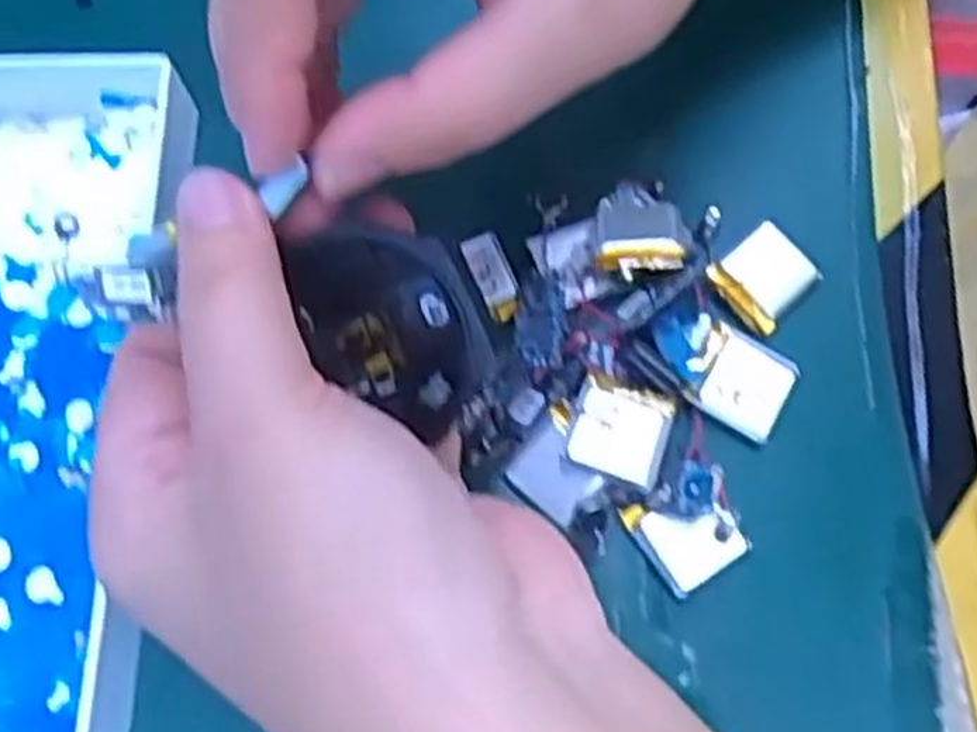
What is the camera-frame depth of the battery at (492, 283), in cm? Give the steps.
Edge pixels: (473, 236), (512, 317)
True span across the view ≈ 2.3 cm
Span in pixels = √((512 - 473)² + (317 - 236)²) = 90 px
Focal length ≈ 1070 px
Depth = focal length · true span / span in pixels = 1070 · 2.3 / 90 = 27.3 cm
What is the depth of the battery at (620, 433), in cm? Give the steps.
Edge pixels: (572, 418), (667, 445)
True span across the view ≈ 2.3 cm
Span in pixels = √((667 - 572)² + (445 - 418)²) = 99 px
Depth = focal length · true span / span in pixels = 1070 · 2.3 / 99 = 24.9 cm
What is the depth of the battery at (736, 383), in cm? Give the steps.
Edge pixels: (762, 344), (724, 425)
True span across the view ≈ 2.2 cm
Span in pixels = √((762 - 724)² + (425 - 344)²) = 89 px
Depth = focal length · true span / span in pixels = 1070 · 2.2 / 89 = 26.4 cm
